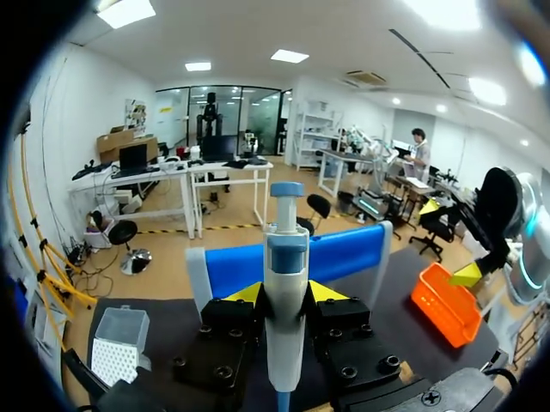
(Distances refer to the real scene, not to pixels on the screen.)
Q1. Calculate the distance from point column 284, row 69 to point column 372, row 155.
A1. Somewhere around 324 centimeters.

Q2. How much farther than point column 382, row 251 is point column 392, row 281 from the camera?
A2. Something like 22 centimeters.

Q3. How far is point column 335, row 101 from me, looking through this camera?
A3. Its depth is about 421 centimeters.

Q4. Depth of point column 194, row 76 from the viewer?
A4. 368 centimeters or so.

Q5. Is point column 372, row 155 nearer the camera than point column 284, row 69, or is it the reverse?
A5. The nearer one is point column 372, row 155.

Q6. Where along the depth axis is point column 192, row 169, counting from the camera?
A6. It's about 142 centimeters away.

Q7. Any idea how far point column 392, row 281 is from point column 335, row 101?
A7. About 511 centimeters, straight-line.

